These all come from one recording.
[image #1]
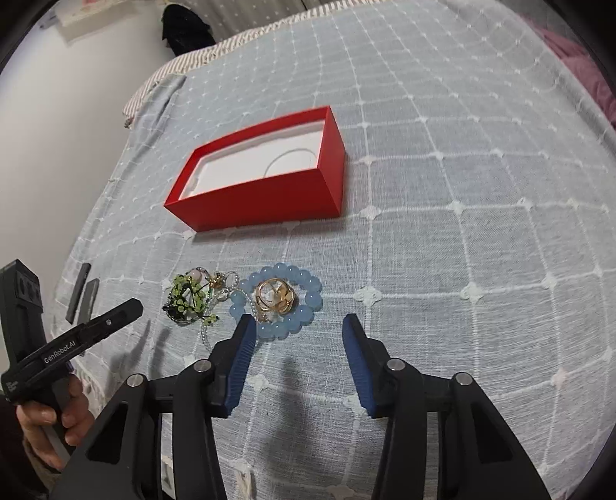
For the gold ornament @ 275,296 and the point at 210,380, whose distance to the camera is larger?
the gold ornament @ 275,296

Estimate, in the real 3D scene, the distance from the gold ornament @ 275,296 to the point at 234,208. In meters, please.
0.093 m

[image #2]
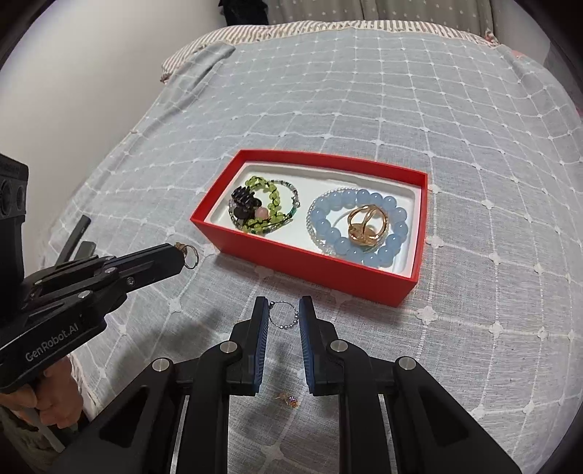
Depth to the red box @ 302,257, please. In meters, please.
0.144 m

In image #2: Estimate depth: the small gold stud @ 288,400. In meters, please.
0.134 m

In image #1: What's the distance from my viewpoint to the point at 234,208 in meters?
0.209 m

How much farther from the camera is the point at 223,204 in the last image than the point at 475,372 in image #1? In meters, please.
0.102 m

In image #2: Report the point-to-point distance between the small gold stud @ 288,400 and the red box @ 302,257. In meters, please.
0.105 m

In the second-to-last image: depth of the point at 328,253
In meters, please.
0.180 m

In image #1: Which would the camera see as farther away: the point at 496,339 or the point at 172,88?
the point at 172,88

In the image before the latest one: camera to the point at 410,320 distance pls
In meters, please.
0.132 m

